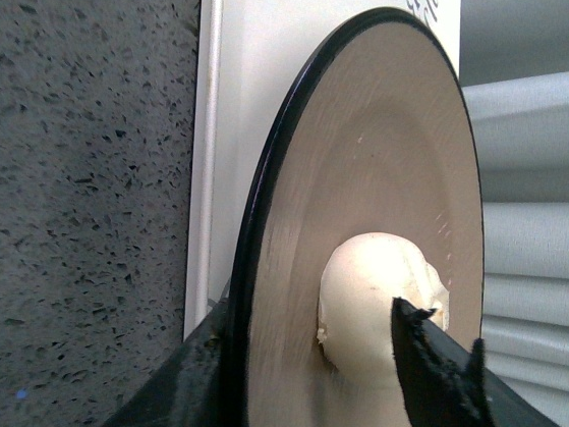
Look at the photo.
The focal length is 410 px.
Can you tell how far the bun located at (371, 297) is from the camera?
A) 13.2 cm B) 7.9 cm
A
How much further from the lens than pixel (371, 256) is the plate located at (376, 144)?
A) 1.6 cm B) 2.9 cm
B
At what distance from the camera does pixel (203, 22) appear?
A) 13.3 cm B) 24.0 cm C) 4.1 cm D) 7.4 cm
A
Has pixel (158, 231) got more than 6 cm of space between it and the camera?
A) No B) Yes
B
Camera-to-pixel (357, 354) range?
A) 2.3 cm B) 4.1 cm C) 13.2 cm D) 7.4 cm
C
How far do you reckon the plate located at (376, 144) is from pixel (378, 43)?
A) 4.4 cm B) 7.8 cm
A
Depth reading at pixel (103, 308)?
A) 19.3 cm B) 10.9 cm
B
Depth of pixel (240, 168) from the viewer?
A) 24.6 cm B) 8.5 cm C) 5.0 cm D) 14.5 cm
D
